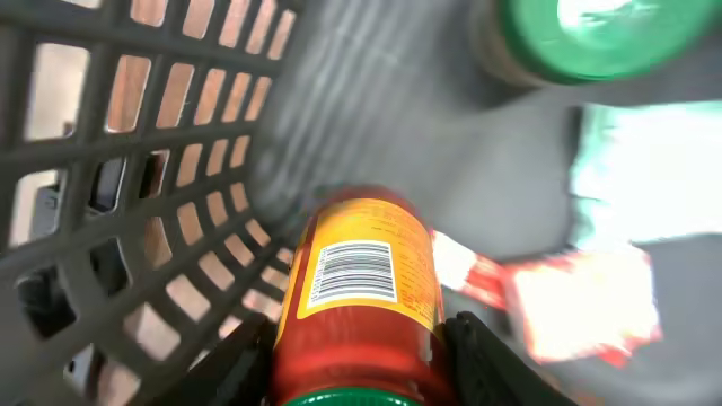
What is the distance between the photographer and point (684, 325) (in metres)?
0.234

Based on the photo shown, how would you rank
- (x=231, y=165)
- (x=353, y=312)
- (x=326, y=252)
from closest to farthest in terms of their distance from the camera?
(x=353, y=312)
(x=326, y=252)
(x=231, y=165)

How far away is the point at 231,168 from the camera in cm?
20.7

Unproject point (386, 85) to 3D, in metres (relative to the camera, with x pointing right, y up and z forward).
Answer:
(0.014, 0.069, 0.213)

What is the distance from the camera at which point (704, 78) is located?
0.193 metres

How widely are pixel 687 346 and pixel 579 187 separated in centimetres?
14.2

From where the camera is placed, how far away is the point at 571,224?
0.222 meters

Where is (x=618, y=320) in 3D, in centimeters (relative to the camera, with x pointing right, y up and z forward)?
(14.5, -6.6, 20.4)

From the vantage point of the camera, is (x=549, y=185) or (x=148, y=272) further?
(x=549, y=185)

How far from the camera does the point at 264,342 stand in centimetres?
8.4

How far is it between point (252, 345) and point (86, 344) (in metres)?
0.087

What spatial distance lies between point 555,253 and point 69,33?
24.7 cm

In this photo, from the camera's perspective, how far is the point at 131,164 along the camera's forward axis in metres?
0.130

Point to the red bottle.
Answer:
(367, 220)

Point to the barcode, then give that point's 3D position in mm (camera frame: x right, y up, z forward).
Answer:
[352, 271], at (-2, -17, 92)

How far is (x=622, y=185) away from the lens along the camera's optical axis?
0.627ft

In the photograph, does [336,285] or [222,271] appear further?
[222,271]

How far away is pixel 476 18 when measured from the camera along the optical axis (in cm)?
17.5

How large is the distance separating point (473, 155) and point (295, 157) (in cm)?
10.9

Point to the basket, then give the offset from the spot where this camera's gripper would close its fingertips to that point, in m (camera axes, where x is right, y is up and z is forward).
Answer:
[137, 148], offset (-0.079, 0.054, 0.034)
